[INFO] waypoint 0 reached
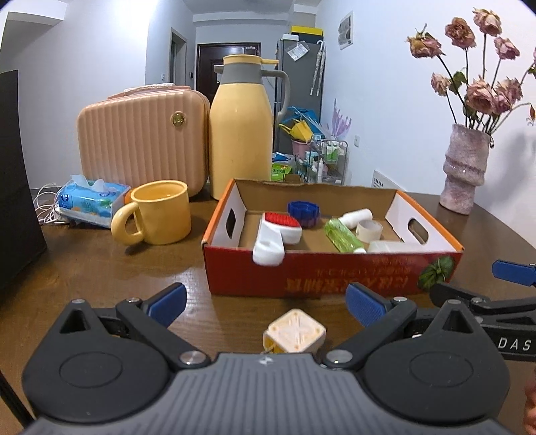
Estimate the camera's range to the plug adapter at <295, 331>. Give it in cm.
Approx. 20.1 cm.
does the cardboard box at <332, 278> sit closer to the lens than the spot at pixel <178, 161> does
Yes.
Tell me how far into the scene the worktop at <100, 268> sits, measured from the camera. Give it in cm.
Approx. 30.3 cm.
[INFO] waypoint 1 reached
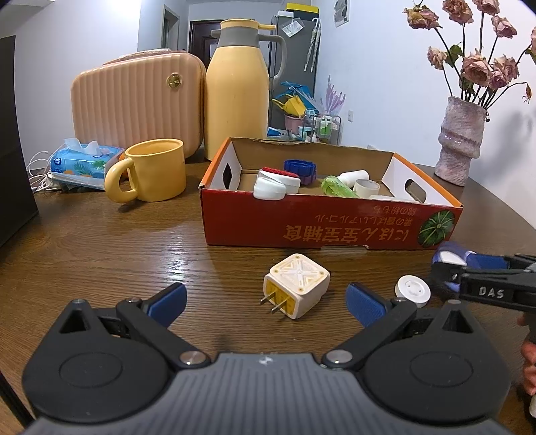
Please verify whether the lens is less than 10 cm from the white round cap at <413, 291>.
No.
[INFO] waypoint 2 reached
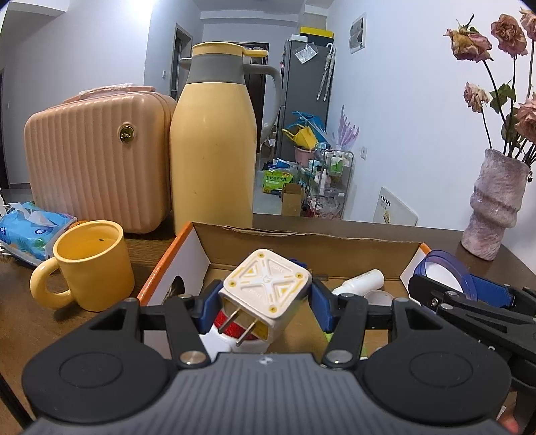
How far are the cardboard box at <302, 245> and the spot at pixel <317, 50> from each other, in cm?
Approx. 284.3 cm.
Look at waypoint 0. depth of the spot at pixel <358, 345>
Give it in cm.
Approx. 6.6 cm.
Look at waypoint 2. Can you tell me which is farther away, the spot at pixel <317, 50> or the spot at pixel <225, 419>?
The spot at pixel <317, 50>.
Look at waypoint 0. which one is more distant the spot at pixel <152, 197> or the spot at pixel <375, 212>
The spot at pixel <375, 212>.
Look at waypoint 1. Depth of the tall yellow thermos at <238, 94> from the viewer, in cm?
Approx. 43.6 cm.
